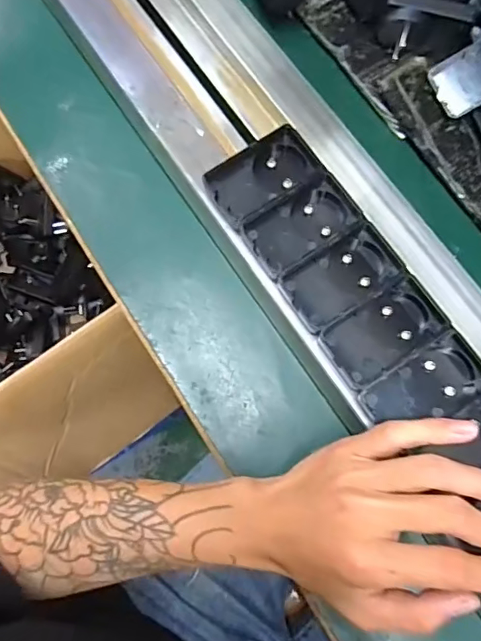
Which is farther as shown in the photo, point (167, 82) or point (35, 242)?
point (35, 242)

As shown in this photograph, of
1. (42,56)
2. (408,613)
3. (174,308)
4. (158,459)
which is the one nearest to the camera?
(408,613)

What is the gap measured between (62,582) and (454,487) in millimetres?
247

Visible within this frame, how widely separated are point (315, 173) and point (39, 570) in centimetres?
31.0

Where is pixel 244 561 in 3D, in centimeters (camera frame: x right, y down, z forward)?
(0.2, 14.6, 29.9)

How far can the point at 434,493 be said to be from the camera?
254mm

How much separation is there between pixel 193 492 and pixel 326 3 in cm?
41.9

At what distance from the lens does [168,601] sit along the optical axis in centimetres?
44.7

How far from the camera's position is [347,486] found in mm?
264

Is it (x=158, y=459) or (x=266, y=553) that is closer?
(x=266, y=553)

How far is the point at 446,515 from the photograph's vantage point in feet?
0.805

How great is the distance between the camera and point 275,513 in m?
0.299

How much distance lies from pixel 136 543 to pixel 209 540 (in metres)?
0.047

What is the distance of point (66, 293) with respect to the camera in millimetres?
703

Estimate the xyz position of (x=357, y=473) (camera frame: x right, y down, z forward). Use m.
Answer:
(0.064, 0.083, 0.268)

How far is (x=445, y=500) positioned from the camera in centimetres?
24.9

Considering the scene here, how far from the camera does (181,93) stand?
35.4 centimetres

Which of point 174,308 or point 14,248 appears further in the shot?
point 14,248

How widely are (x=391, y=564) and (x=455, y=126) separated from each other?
33.1 cm

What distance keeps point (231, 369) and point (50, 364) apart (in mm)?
155

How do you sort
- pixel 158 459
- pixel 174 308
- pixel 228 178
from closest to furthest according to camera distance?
pixel 228 178
pixel 174 308
pixel 158 459

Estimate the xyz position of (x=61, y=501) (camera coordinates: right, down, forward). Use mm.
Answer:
(-119, 120, 326)

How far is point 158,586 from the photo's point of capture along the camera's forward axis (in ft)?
1.487
